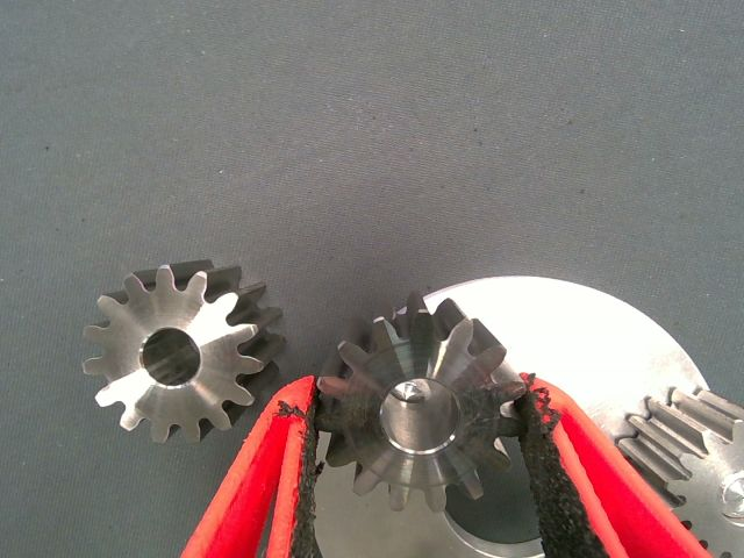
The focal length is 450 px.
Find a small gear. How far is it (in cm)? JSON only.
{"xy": [181, 337], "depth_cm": 13.1}
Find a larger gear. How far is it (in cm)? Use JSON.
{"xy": [686, 448], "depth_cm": 12.0}
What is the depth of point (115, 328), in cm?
11.9
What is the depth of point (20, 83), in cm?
14.2
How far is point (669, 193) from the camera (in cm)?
14.3
